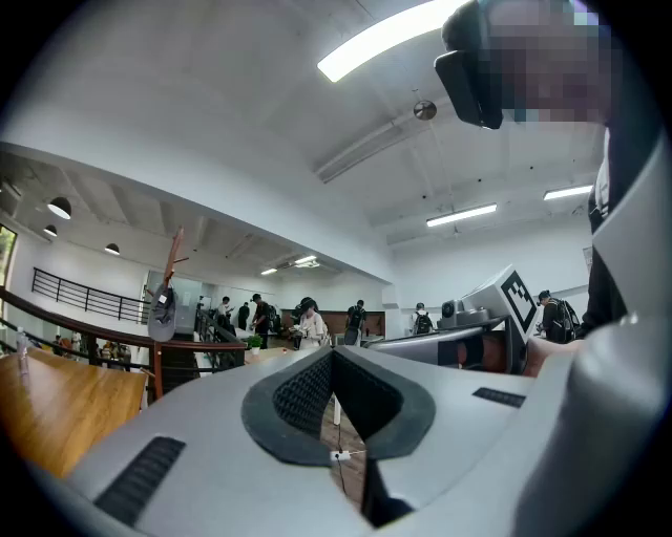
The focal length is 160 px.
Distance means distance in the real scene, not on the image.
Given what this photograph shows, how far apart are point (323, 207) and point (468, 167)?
248.2 cm

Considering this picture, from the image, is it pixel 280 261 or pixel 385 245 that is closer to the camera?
pixel 385 245

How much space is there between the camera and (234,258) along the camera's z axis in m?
5.883

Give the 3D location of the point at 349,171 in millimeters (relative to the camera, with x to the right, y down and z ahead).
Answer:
(231, -1569, 2310)

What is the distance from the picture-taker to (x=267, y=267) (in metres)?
6.174

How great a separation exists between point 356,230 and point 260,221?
73.17 inches

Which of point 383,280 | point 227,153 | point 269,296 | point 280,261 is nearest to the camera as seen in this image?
point 227,153

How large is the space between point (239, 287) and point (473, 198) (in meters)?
7.685

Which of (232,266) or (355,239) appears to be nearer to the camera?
(355,239)

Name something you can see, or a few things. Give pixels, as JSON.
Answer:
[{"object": "grey cap", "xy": [160, 314]}, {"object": "wooden coat stand", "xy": [174, 252]}]

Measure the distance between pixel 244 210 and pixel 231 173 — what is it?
461 millimetres

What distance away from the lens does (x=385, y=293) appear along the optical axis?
13.048ft

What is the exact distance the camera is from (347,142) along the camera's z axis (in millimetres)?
1911

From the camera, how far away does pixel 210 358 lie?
253.1cm

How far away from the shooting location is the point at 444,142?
1585mm

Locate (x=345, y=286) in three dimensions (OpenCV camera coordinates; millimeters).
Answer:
(353, 571, 4960)

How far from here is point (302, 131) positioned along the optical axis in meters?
1.777

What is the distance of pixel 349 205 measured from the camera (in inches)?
114.02
